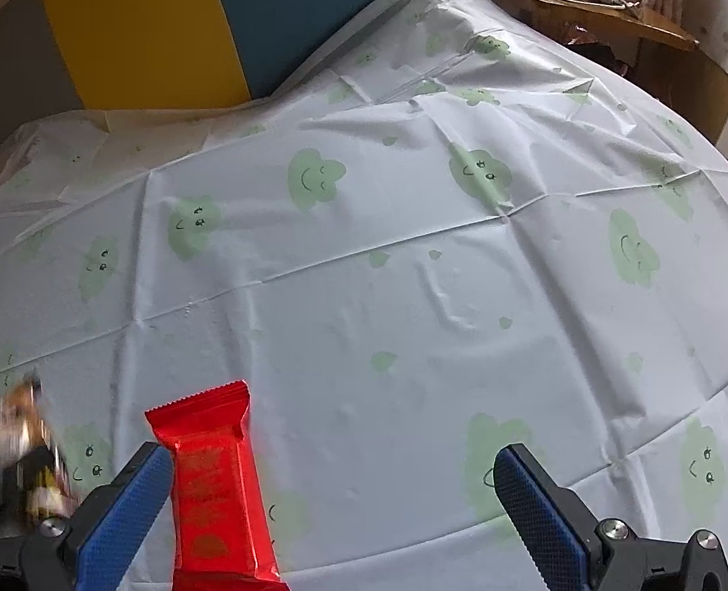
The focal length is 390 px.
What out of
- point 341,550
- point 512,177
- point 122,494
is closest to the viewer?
point 122,494

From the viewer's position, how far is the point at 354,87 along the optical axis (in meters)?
0.547

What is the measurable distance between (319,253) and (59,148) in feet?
2.251

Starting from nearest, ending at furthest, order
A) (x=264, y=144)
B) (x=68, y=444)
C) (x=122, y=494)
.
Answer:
(x=122, y=494), (x=68, y=444), (x=264, y=144)

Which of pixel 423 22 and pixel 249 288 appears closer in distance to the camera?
pixel 249 288

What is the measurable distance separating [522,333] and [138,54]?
840 millimetres

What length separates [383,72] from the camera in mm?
544

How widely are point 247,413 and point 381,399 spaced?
6.7cm

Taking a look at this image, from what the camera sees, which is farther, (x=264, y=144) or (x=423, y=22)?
(x=423, y=22)

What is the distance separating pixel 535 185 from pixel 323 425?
0.213 m

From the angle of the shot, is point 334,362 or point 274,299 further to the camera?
point 274,299

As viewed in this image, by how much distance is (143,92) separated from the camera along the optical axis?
637 mm

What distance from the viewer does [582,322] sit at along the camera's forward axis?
192mm

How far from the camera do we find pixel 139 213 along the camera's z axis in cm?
27.9

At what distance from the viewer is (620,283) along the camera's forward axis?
203 mm

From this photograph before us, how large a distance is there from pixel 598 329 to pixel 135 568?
0.287 metres

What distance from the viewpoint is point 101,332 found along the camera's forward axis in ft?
0.726

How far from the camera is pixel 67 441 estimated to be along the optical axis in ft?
0.587

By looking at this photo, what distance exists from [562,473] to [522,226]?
15.0cm

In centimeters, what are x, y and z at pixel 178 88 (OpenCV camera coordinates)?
(-37.4, -44.7, 65.8)

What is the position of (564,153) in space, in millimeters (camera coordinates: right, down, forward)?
(163, -117, 266)

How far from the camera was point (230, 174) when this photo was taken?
0.287 m

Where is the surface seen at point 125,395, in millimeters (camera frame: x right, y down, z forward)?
(-144, 58, 195)
